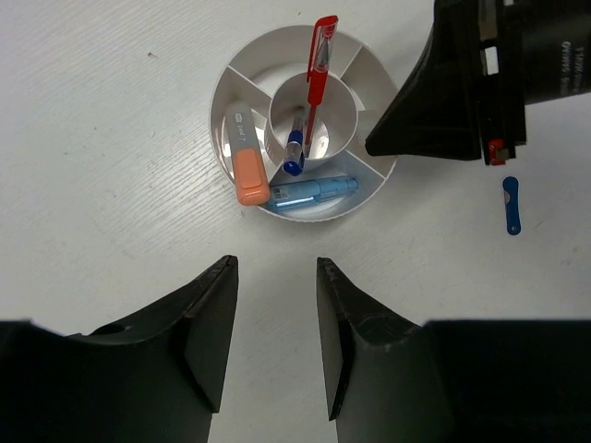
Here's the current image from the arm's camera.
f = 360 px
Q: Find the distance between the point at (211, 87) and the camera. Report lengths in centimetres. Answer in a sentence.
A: The distance between the lens and the point at (211, 87) is 35.7 cm.
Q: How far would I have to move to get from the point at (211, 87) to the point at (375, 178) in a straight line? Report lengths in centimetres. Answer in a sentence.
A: The distance from the point at (211, 87) to the point at (375, 178) is 19.0 cm.
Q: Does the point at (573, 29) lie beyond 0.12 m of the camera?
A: yes
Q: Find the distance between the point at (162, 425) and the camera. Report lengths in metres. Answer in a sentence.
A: The range from the camera to the point at (162, 425) is 0.069 m.
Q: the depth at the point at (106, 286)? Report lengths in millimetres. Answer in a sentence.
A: Looking through the camera, the point at (106, 286) is about 357 mm away.
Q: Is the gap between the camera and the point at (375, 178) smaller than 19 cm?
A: no
